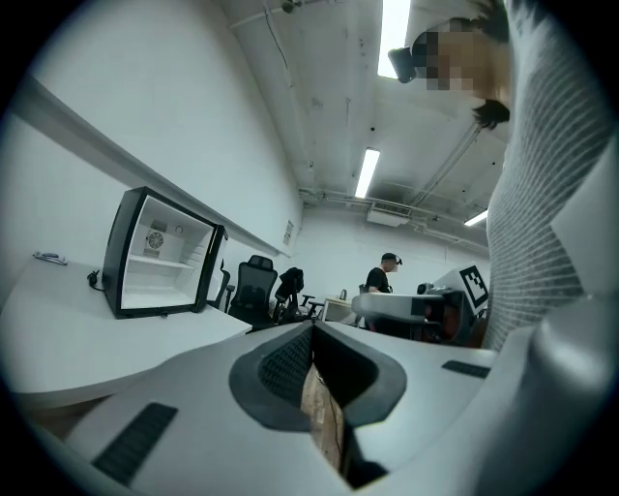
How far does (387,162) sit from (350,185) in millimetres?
999

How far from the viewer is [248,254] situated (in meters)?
2.27

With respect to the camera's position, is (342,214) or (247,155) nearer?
(247,155)

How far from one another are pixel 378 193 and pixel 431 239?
2159 millimetres

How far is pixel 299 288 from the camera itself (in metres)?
2.14

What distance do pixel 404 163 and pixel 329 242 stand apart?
8.456 feet

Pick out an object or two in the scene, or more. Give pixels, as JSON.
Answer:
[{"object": "fridge", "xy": [161, 253]}]

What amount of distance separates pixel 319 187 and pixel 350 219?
1.26 m

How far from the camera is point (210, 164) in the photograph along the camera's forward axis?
1.12m

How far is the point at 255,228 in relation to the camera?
2.16m

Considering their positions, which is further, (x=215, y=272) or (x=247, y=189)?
(x=247, y=189)

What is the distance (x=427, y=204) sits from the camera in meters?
3.07

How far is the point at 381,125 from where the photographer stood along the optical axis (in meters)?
1.73

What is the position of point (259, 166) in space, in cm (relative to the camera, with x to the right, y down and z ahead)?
(-72.2, -118.9, 187.0)

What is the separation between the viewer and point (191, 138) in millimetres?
835

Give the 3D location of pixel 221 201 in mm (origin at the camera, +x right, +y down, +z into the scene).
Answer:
(-959, -514, 1411)

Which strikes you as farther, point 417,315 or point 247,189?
point 247,189

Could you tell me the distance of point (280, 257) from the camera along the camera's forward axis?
3.45 m
